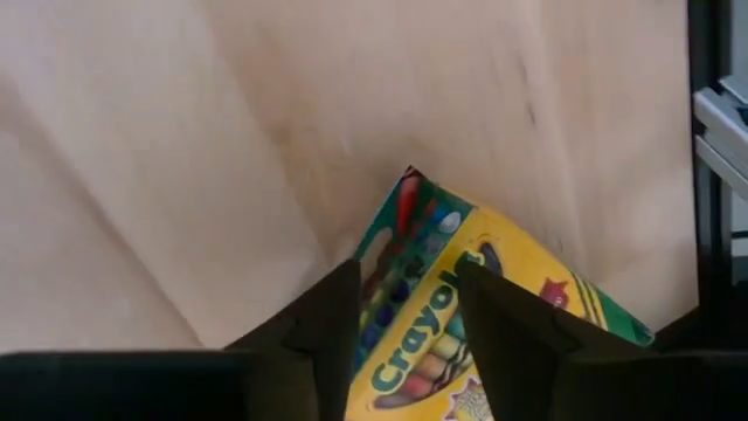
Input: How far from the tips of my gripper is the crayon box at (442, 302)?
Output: 0.7 in
